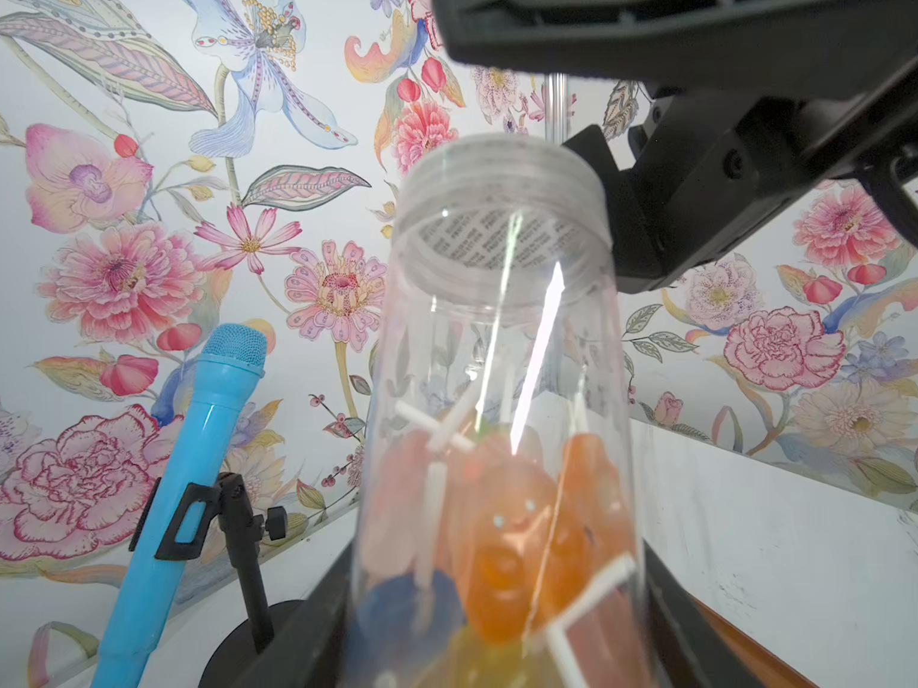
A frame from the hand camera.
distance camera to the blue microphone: 31.5 centimeters
